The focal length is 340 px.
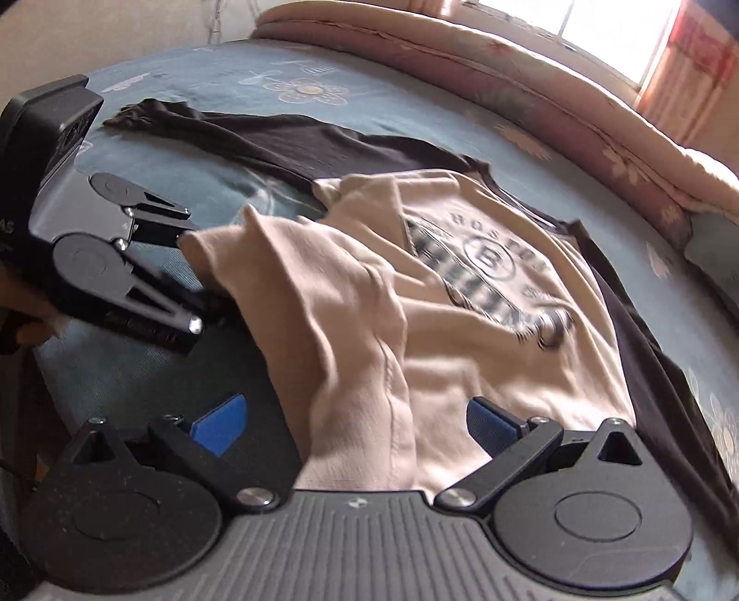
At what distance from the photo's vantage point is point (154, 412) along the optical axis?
0.179m

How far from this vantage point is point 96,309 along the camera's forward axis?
116 mm

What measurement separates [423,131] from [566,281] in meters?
0.355

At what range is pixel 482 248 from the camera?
342mm

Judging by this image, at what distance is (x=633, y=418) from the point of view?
22.9cm

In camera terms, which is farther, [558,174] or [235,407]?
[558,174]

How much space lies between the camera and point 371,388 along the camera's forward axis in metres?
0.174

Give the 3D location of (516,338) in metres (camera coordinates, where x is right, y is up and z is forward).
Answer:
(0.121, -0.016, 0.245)

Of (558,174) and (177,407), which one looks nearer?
(177,407)

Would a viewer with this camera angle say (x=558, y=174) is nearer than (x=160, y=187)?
No

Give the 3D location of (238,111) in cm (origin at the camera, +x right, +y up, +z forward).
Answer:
(-19.3, 32.6, 44.8)

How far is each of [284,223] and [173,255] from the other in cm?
13.3

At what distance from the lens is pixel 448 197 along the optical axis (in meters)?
0.392

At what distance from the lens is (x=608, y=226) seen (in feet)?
1.619

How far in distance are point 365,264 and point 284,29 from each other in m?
1.351

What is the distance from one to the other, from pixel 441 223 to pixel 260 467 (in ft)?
0.970

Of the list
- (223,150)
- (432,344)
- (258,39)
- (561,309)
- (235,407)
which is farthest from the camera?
(258,39)

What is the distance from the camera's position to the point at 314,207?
321 millimetres

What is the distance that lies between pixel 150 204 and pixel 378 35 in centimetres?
106.2

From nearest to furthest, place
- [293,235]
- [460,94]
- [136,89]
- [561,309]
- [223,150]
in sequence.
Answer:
1. [293,235]
2. [561,309]
3. [223,150]
4. [136,89]
5. [460,94]

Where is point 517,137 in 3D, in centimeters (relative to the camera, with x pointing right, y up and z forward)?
(36.6, 41.6, 65.6)

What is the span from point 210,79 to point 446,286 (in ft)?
2.197

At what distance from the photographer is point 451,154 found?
1.435ft
